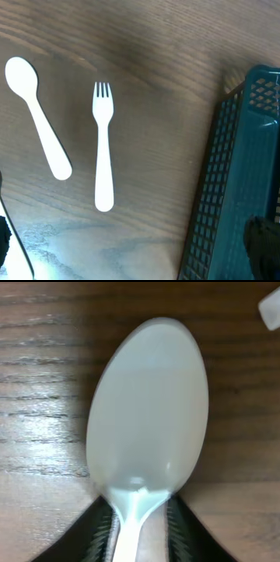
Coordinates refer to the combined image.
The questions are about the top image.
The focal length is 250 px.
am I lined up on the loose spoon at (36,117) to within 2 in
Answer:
No.
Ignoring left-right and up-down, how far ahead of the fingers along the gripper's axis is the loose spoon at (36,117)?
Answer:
213 mm.
